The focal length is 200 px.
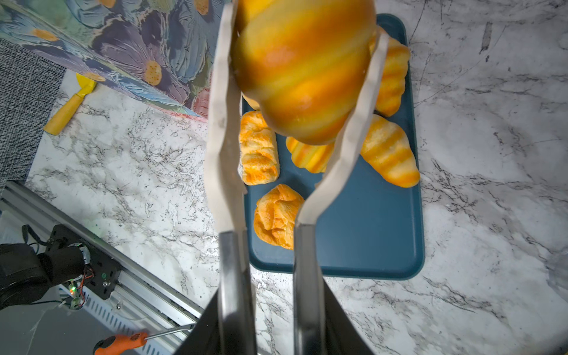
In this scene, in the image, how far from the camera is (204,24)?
292mm

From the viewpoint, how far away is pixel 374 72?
79 mm

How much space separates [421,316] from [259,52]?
0.38 m

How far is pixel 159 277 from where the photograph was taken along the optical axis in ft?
1.26

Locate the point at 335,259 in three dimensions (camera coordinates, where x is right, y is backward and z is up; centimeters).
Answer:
(9.3, -31.0, -12.9)

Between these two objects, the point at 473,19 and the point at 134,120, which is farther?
the point at 134,120

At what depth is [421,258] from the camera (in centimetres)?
27.8

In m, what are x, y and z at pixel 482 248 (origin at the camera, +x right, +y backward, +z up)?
(0.284, -0.272, -0.100)

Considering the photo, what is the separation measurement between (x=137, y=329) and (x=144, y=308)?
3.8cm

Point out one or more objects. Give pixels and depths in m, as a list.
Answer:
- glossy golden toy roll [301, 70]: 0.077 m

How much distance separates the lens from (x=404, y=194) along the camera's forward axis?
0.29 metres

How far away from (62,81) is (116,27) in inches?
22.37

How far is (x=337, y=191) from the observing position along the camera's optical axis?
66 mm

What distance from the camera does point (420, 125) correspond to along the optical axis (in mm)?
301

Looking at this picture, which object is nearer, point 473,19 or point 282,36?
point 282,36

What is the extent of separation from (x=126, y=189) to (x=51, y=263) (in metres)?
0.17

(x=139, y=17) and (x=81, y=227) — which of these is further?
(x=81, y=227)

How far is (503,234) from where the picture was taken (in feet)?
0.88
